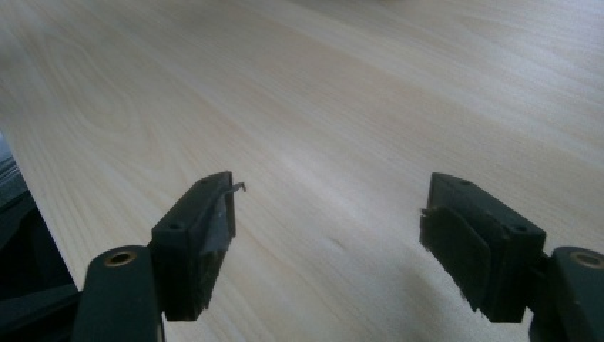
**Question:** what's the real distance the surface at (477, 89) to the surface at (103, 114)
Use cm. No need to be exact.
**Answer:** About 23cm

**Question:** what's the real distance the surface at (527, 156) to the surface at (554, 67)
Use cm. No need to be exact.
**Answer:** About 6cm

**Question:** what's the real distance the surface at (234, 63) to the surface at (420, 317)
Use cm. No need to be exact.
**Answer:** About 19cm

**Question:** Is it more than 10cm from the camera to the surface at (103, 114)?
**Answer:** Yes

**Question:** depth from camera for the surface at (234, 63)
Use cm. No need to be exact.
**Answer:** About 21cm

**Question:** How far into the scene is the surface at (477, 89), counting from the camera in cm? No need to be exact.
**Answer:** About 17cm

